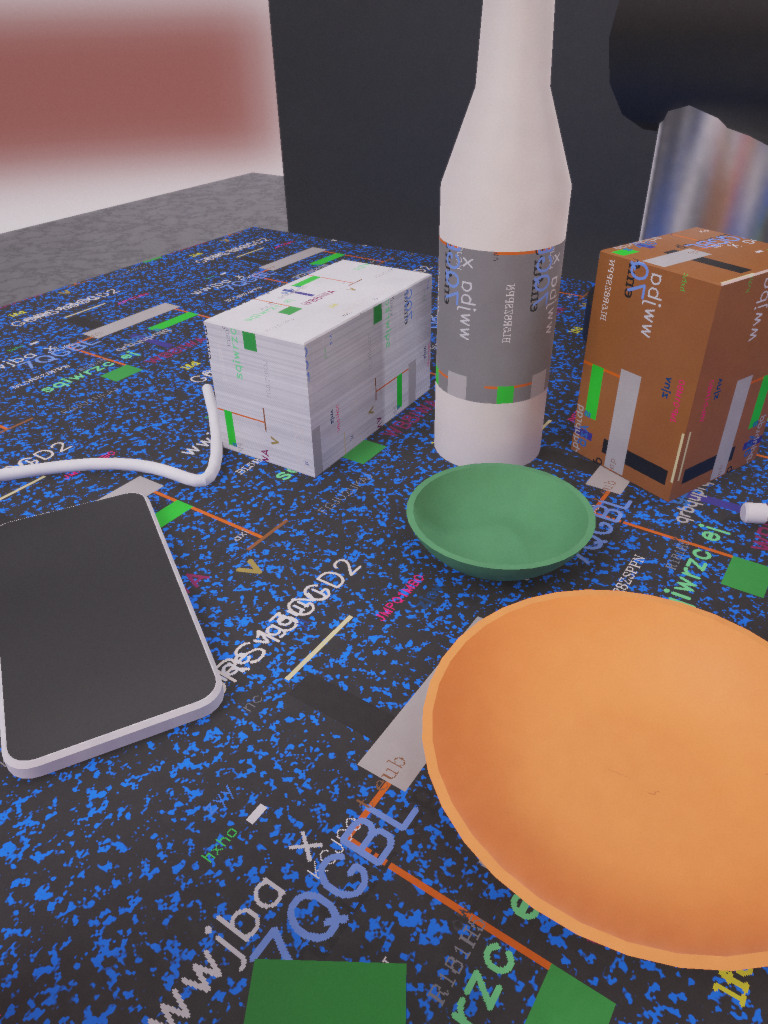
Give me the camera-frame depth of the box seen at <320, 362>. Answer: About 0.363 meters.
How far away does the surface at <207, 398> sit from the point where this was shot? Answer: The depth is 0.459 meters.
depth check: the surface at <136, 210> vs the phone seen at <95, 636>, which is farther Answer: The farther one is the surface at <136, 210>.
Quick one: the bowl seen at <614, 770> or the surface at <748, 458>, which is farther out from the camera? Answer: The surface at <748, 458> is more distant.
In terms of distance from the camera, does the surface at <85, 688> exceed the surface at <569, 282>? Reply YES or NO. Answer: NO.
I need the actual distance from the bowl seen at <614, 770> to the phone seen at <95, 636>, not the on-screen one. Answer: Around 0.194 meters, point to point.
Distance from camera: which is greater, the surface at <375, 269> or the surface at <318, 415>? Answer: That would be the surface at <375, 269>.
